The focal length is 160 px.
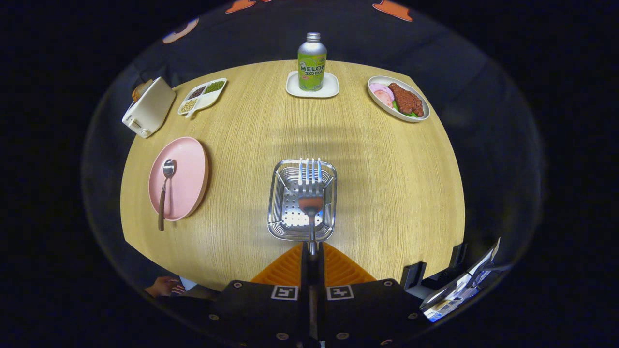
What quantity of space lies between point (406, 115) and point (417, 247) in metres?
0.356

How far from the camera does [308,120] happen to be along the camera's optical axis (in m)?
0.318

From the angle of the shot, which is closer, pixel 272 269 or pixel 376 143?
pixel 272 269

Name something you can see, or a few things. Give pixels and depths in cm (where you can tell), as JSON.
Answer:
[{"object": "pink plate", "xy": [186, 181], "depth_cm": 26.4}, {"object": "fork", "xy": [310, 191]}, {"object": "spoon", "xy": [162, 205]}, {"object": "wire cutlery holder", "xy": [280, 212]}]

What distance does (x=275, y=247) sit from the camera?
24.8 cm

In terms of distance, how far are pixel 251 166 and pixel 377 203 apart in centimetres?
24.8

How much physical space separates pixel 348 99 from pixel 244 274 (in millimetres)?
499

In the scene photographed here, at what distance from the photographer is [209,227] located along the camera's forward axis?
0.250 meters

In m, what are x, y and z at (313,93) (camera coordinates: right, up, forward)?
(0.000, 0.246, 0.337)

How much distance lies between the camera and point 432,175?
0.948 feet

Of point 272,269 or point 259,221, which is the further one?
point 259,221

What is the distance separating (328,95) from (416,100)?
25.2 cm

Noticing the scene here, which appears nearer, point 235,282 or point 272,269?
point 235,282

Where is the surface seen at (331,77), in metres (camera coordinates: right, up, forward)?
(0.053, 0.336, 0.356)

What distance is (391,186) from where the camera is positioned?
281mm

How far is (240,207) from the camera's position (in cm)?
26.4

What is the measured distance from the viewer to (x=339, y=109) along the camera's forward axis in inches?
12.97

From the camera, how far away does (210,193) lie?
0.881ft
